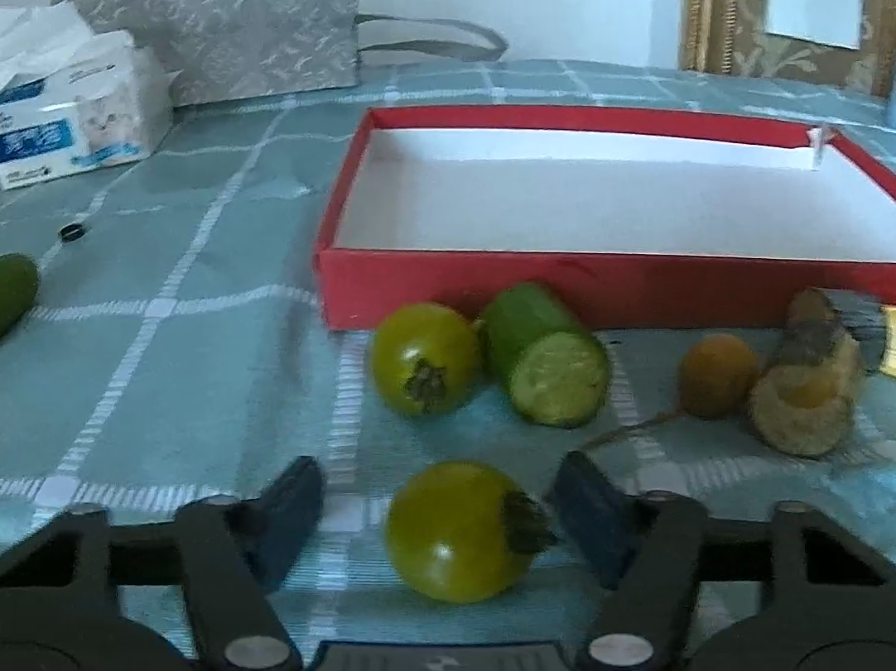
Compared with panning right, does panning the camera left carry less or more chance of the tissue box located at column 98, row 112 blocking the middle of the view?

More.

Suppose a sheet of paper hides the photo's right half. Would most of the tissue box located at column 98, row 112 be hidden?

No.

